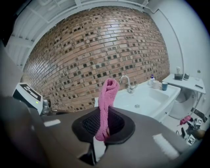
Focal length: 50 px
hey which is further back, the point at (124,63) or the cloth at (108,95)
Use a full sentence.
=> In this photo, of the point at (124,63) and the cloth at (108,95), the more distant one is the point at (124,63).
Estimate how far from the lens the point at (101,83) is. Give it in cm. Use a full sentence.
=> Seen from the camera, the point at (101,83) lies at a depth of 64.6 centimetres.
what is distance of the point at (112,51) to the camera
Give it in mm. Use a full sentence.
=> From where the picture was taken, the point at (112,51) is about 555 millimetres away.
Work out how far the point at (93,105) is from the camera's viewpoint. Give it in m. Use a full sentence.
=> In camera coordinates, the point at (93,105) has a depth of 0.721 metres.
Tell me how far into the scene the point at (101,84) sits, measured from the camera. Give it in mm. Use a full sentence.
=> The camera sees the point at (101,84) at a depth of 649 millimetres.
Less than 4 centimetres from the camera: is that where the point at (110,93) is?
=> no
